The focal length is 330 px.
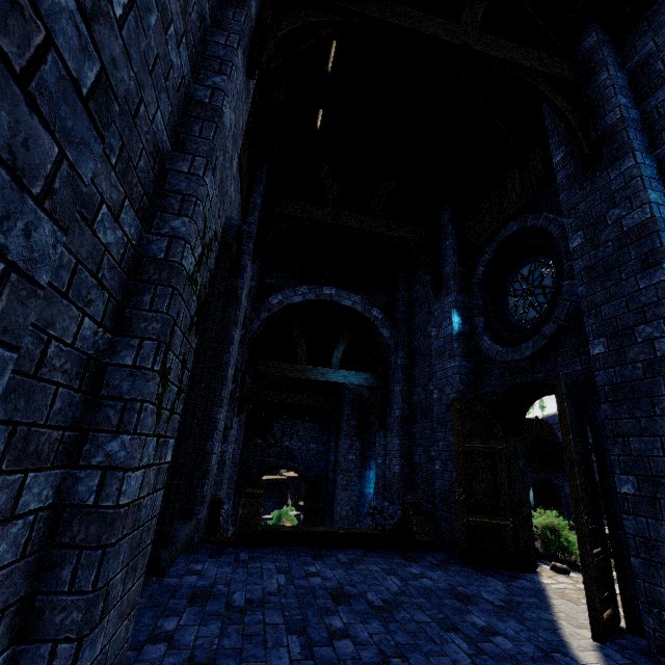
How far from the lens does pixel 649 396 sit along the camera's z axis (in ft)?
10.9

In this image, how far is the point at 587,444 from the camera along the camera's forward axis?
4.15 meters

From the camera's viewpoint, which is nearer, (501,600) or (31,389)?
(31,389)

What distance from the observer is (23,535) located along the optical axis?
4.84ft

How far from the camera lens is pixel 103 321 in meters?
1.90

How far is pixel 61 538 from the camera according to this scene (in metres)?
1.67

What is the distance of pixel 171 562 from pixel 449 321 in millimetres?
6335

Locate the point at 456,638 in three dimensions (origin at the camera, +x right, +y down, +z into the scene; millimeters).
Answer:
(1145, 2822, 3066)

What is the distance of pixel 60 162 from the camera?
95 cm

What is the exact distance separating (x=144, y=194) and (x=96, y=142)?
3.99 ft

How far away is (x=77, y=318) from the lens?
164cm

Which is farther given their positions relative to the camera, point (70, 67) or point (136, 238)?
point (136, 238)

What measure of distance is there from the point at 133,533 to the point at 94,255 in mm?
1672

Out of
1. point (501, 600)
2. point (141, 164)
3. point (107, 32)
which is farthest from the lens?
point (501, 600)

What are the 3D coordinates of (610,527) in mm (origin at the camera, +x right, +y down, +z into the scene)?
(3140, 2201, 3756)

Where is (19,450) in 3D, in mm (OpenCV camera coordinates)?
(-1293, 487, 1372)

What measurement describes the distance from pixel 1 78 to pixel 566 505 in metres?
39.7

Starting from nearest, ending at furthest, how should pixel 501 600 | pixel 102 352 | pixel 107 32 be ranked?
pixel 107 32 < pixel 102 352 < pixel 501 600

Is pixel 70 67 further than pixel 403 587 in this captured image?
No

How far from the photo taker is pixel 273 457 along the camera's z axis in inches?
675

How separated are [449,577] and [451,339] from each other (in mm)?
4220

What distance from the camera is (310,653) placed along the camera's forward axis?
105 inches

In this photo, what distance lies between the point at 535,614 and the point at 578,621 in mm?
415
